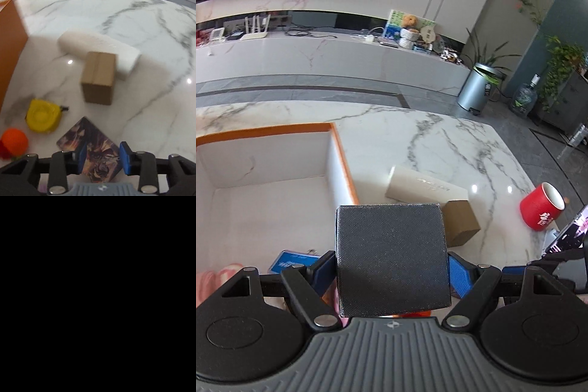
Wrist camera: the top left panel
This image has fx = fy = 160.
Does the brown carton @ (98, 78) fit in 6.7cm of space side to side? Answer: Yes
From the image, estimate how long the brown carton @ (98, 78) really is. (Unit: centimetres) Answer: 8.0cm
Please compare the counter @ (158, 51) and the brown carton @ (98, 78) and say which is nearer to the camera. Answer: The brown carton
